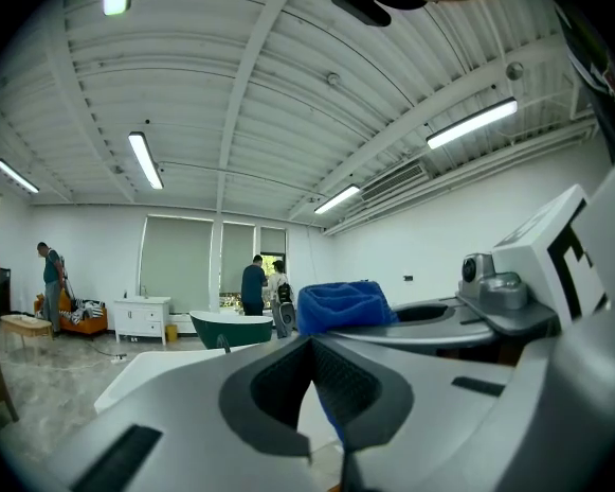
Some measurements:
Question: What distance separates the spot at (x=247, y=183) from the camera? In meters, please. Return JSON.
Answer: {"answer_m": 2.856}

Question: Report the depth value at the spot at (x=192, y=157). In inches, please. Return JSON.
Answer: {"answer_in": 76.7}

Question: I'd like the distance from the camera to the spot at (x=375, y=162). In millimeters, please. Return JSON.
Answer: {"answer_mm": 2411}

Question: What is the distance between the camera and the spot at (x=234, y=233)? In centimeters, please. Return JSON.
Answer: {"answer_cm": 373.4}

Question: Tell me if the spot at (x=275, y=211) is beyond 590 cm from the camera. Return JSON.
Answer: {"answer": false}

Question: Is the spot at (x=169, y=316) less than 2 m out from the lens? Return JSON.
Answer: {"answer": false}

